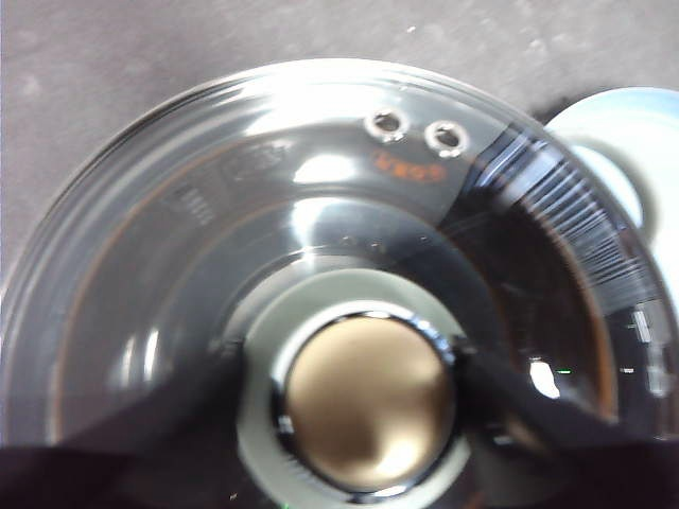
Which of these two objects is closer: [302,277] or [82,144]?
[302,277]

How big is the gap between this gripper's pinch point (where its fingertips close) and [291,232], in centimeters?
8.0

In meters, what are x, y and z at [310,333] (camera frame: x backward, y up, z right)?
(-0.112, -0.018, -0.009)

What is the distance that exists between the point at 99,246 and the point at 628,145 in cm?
33.3

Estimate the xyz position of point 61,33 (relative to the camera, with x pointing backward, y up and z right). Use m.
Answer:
(-0.332, 0.153, -0.197)

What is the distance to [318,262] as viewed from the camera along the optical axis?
20.3 cm

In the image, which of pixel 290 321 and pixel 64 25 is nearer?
pixel 290 321

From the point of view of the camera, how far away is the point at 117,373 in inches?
7.43

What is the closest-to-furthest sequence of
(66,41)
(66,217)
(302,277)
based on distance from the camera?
(66,217)
(302,277)
(66,41)

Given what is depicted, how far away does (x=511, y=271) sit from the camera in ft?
0.645

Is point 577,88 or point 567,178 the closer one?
point 567,178

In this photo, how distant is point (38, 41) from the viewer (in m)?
0.330

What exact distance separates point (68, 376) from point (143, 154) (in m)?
0.086

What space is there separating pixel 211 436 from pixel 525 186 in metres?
0.141

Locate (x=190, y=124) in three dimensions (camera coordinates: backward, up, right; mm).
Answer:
(-179, 48, -58)

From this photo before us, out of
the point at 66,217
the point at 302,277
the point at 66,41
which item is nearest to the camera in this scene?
the point at 66,217

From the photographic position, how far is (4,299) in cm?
16.4

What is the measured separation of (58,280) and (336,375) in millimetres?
119

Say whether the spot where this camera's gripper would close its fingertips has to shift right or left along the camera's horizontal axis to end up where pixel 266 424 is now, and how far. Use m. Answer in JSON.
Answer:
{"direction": "left", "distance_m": 0.019}

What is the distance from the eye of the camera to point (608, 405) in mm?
186

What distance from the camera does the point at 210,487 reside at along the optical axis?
10.9 centimetres

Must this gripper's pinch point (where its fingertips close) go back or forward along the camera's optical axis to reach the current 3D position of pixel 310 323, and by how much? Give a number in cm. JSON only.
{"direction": "back", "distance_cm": 1.8}

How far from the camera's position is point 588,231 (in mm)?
184

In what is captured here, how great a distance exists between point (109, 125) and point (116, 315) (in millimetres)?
185

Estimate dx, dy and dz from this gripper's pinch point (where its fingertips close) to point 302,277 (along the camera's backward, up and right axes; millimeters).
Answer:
(-68, 18, -19)

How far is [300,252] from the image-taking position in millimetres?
203

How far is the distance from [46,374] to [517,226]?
0.183 metres
